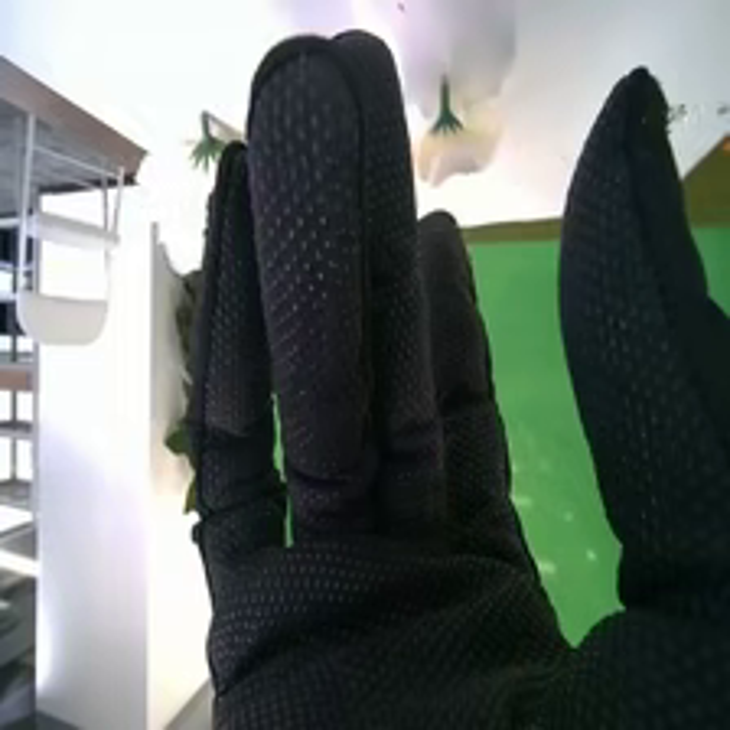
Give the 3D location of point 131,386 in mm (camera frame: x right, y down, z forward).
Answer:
(-1768, 98, 2732)

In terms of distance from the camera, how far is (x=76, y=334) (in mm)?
2413

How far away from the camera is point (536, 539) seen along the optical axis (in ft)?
3.665

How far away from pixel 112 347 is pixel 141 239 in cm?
51.5

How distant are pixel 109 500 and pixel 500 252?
2.982 m

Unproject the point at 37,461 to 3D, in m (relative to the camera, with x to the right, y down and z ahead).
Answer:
(-2.628, 0.439, 2.897)

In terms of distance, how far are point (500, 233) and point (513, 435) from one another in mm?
913

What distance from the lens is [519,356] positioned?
1108 mm

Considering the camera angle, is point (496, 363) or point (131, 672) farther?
point (131, 672)

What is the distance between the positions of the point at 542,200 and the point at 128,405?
3.156 m

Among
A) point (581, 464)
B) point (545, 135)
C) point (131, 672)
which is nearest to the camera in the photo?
point (545, 135)

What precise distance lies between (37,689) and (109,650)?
711 millimetres

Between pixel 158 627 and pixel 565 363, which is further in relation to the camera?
pixel 158 627

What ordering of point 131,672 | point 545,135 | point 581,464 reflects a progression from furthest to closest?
point 131,672, point 581,464, point 545,135

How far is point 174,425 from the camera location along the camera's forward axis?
2885 millimetres

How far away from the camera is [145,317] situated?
271.7 centimetres

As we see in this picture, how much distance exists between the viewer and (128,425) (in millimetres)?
2736

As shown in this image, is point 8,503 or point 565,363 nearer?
point 565,363

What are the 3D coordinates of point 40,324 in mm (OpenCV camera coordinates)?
(-2068, -137, 2301)

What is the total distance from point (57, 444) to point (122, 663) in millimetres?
1087

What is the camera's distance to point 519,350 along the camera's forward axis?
110.8cm

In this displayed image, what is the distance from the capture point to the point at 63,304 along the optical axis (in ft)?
7.739

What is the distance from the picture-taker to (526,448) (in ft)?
3.655
